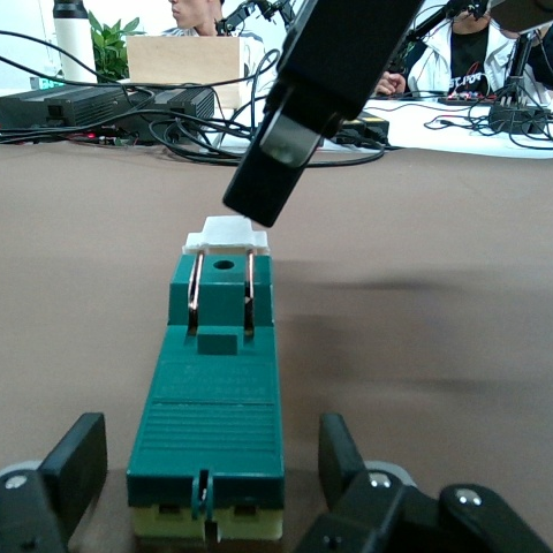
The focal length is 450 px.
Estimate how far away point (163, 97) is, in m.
0.69
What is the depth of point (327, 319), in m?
0.24
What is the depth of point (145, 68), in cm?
102.1
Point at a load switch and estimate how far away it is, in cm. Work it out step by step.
Pixel: (212, 393)
Endpoints: (149, 386), (278, 379)
Size in the image = sqrt((278 - 149)^2 + (386 - 379)^2) = 129 px
Real size ≈ 4.3 cm
Distance from the camera = focal length * real size / size in the image = 450 * 4.3 / 129 = 15.0 cm
